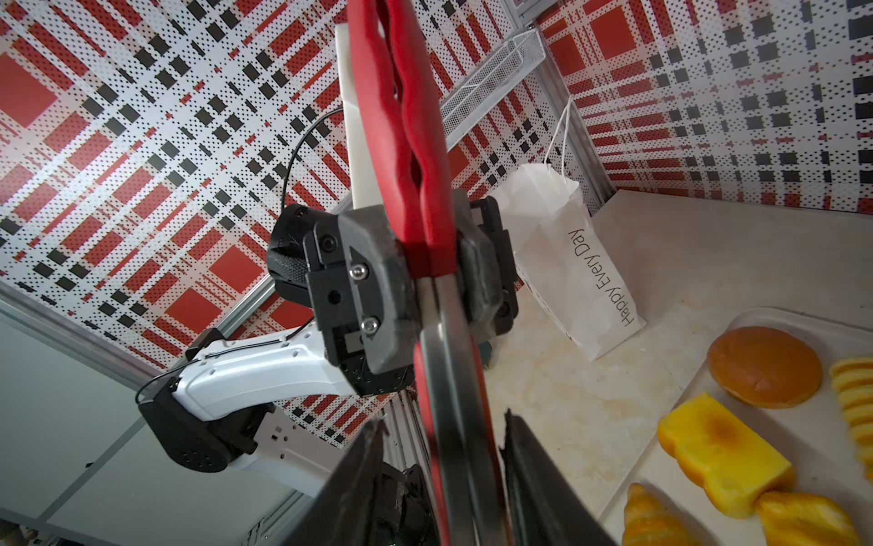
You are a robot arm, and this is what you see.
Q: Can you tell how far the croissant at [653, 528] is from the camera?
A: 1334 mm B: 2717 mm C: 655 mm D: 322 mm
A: D
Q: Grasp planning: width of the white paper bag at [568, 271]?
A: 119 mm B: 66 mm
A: A
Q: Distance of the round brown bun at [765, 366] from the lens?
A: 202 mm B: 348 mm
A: B
